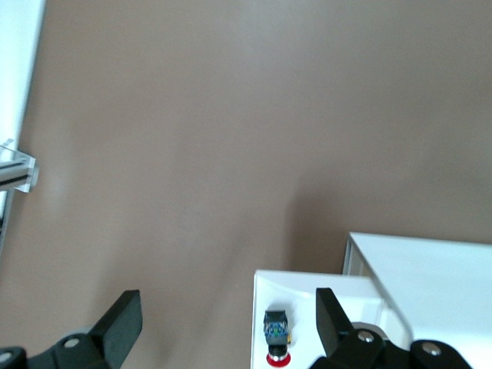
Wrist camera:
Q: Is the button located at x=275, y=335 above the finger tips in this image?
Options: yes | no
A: no
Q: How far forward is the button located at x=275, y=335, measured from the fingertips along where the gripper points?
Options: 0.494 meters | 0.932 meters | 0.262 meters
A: 0.262 meters
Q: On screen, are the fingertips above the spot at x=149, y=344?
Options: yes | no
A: yes
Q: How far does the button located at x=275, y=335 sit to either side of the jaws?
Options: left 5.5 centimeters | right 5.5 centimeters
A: right 5.5 centimeters
